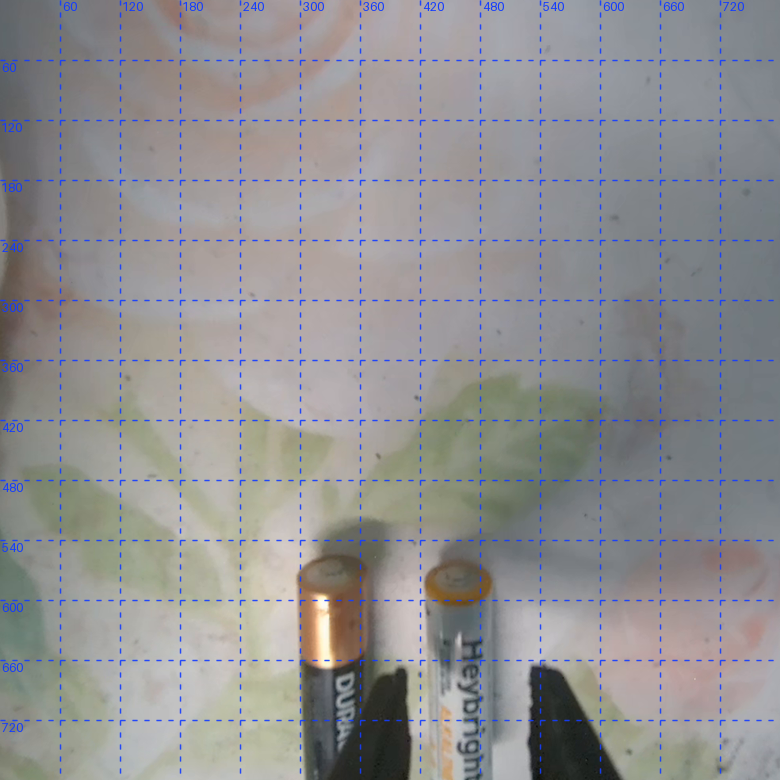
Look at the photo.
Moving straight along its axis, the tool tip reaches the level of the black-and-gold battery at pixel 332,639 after 1.1 centimeters.
